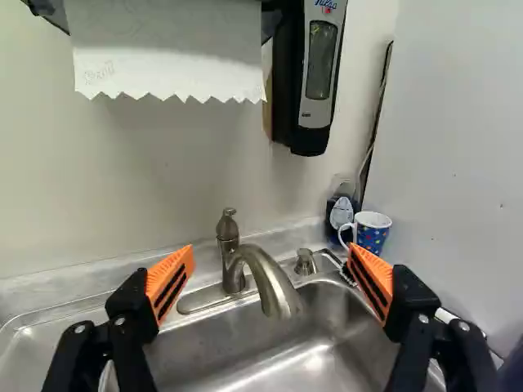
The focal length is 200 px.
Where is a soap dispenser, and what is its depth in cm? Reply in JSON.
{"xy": [314, 74], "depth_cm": 36.8}
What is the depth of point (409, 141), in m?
0.440
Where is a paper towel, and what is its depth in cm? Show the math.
Position in the image: (167, 50)
Endpoints: (73, 51), (260, 51)
Size in pixels = 260 - 73 = 187 px
Real size ≈ 19.9 cm
Distance from the camera = focal length * real size / size in pixels = 200 * 19.9 / 187 = 21.3 cm
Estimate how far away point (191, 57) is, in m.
0.222
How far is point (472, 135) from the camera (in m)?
0.336
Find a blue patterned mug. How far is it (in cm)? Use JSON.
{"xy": [372, 231], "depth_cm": 48.3}
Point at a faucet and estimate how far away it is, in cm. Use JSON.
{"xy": [274, 282], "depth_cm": 25.7}
